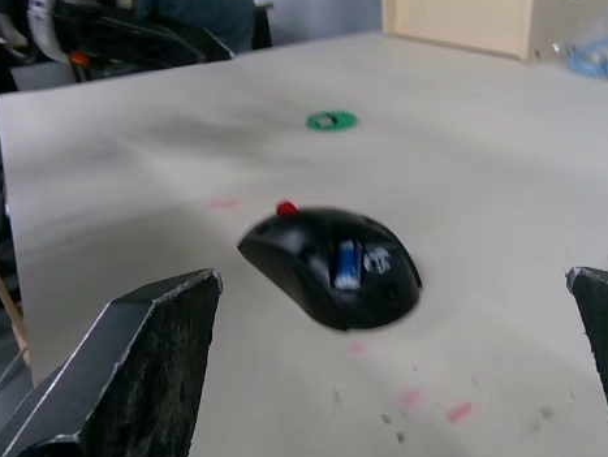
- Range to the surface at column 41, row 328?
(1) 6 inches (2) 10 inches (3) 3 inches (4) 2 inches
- 2
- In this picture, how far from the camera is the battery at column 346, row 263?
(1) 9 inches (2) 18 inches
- 1
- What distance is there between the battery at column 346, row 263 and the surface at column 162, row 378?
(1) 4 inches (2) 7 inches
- 2
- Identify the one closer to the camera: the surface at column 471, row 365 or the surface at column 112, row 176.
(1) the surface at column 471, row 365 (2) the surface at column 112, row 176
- 1
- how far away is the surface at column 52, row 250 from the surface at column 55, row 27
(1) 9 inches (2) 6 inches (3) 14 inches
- 2
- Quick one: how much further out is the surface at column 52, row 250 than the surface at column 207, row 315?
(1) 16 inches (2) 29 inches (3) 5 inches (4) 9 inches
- 4
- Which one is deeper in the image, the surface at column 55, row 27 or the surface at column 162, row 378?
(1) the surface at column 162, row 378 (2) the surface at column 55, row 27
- 2
